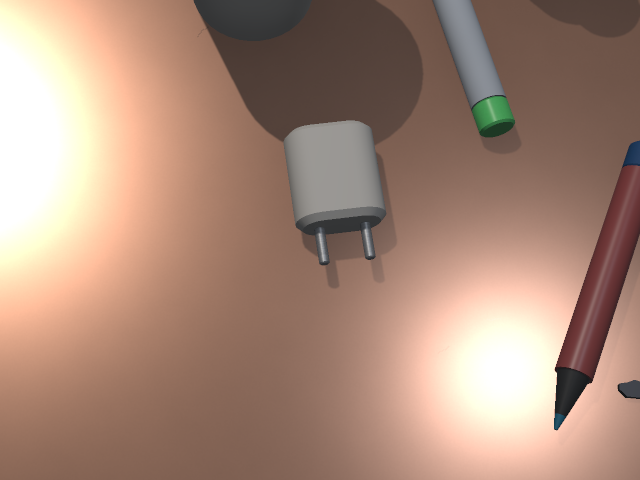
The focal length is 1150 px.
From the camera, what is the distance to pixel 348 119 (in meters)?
0.51

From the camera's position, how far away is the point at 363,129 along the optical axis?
481mm

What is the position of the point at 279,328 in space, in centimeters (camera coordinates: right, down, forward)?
(-1.7, 3.6, 47.1)

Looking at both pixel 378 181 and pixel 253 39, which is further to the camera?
pixel 253 39

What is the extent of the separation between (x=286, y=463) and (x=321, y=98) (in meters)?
0.16

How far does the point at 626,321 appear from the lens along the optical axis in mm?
479

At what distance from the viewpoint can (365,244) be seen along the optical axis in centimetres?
47.2

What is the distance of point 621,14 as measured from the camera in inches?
20.89

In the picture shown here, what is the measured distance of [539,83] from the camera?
0.52 m

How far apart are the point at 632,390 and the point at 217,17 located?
0.23m

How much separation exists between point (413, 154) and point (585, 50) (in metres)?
0.10

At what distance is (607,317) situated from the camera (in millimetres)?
464

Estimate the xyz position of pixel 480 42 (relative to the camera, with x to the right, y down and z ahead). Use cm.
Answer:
(7.0, -8.6, 50.5)

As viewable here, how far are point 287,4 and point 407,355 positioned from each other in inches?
6.14

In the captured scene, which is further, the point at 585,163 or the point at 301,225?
the point at 585,163

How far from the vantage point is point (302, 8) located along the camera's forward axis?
507 mm
